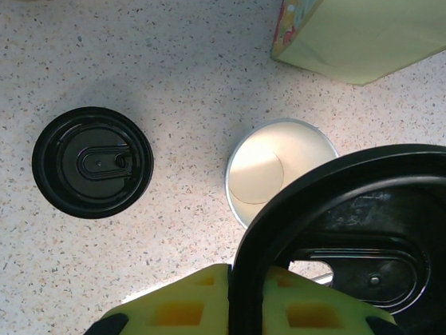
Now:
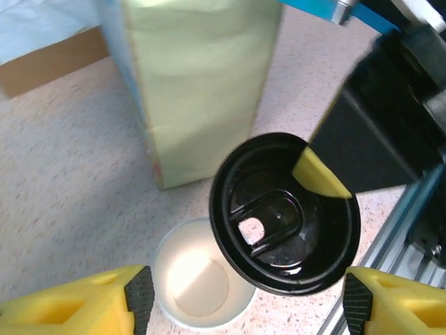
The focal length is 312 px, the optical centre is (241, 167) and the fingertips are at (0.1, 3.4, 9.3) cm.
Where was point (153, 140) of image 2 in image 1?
[318, 3]
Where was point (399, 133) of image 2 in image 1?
out of view
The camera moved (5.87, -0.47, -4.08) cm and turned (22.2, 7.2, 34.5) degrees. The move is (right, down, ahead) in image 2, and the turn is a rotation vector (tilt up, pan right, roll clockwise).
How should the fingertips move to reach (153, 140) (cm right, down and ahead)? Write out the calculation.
Match in image 1: (318, 3)
Lens distortion: small
Without the rotation = (318, 3) rotated by (-22.2, -7.2, -34.5) degrees = (213, 130)
Shift in x = 213 - 153 = 60 px
Pixels from centre = 213 - 241 = -28 px
Depth = (focal length * move right - pixels from centre * move ahead) / shift = (312 * 5.87 - (-28) * (-4.08)) / 60 = (1831.44 - 114.24) / 60 = 1717.2 / 60 = 28.6 cm
Right of the camera = (x - centre x) * depth / focal length = (153 - 241) * 28.6 / 312 = -8.1 cm
Down from the camera = (y - centre y) * depth / focal length = (140 - 167) * 28.6 / 312 = -2.5 cm
Offset = (right, down, depth) - fingertips = (-8.1, -2.5, 28.6) - (0.1, 3.4, 9.3) = (-8.2, -5.9, 19.3) cm
Between the fingers? no
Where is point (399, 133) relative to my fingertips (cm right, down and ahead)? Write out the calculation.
Match in image 1: out of view, so can't triangulate
Depth ~ 14.7 cm
Right of the camera = (x - centre x) * depth / focal length = (399 - 241) * 14.7 / 312 = 7.4 cm
Down from the camera = (y - centre y) * depth / focal length = (133 - 167) * 14.7 / 312 = -1.6 cm
Offset = (right, down, depth) - fingertips = (7.4, -1.6, 14.7) - (0.1, 3.4, 9.3) = (7.3, -5.0, 5.4) cm
Between the fingers? no
